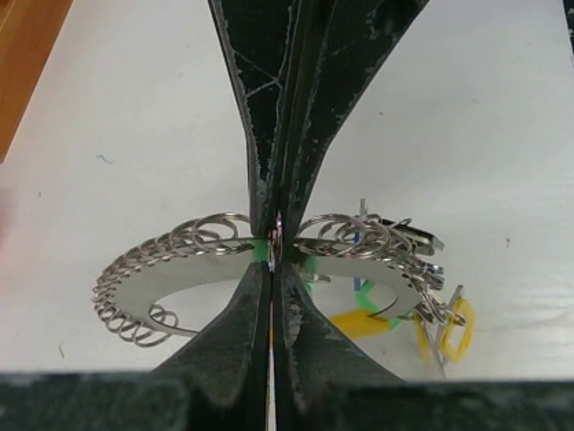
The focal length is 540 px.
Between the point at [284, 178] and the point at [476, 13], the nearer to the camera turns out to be the point at [284, 178].
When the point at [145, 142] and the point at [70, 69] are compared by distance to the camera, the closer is the point at [145, 142].
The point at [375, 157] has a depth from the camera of 308 mm.
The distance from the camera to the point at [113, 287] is 182 mm.
